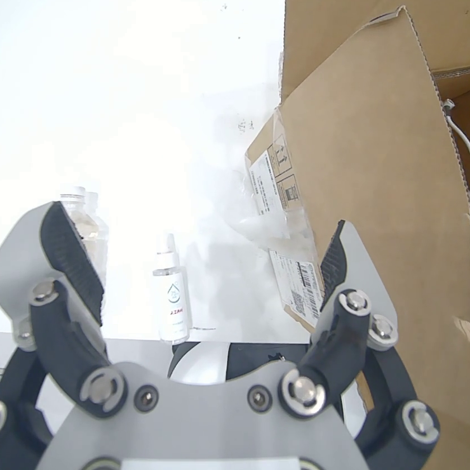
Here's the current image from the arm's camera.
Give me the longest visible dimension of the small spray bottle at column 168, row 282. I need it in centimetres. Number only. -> 14.0
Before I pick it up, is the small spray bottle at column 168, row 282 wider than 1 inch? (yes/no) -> Yes
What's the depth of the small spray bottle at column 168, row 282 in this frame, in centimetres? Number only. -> 33.7
